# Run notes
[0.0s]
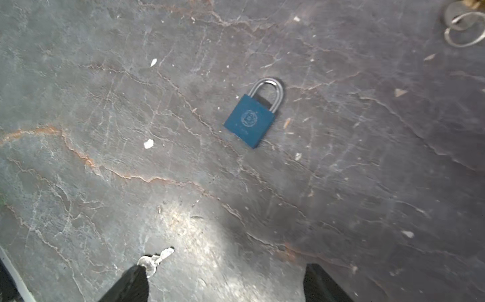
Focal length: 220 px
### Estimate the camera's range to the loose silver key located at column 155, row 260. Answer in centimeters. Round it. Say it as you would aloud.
fifteen centimetres

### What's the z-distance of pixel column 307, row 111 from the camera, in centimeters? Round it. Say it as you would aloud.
fifteen centimetres

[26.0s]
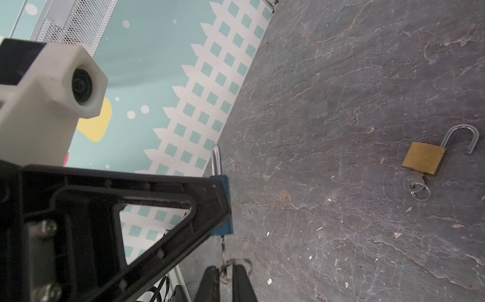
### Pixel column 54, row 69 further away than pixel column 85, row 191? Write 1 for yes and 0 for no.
1

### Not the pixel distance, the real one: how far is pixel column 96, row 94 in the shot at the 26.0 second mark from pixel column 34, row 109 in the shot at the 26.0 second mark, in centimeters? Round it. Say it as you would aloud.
three centimetres

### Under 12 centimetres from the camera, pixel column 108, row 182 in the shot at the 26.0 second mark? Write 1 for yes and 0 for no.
1

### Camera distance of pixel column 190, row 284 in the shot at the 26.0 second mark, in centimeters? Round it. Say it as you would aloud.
forty-five centimetres

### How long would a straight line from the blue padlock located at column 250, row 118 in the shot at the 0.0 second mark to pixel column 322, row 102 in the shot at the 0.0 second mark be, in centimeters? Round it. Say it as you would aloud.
five centimetres

